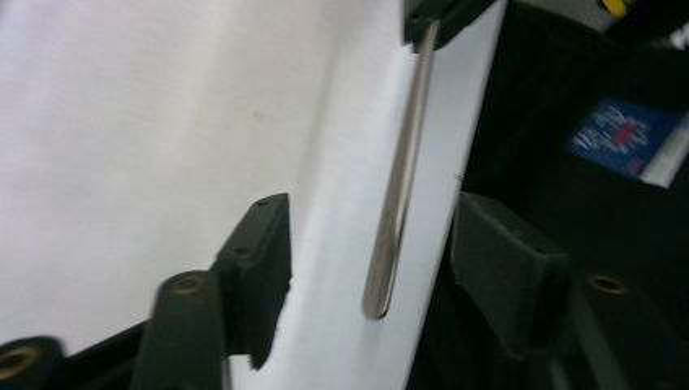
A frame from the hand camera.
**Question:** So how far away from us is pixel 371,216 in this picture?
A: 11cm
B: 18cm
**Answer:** B

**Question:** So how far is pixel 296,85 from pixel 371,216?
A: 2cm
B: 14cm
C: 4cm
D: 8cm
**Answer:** D

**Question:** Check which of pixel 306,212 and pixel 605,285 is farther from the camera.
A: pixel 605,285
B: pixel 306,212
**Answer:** B

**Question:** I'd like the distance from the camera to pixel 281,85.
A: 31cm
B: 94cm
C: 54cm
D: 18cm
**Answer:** D

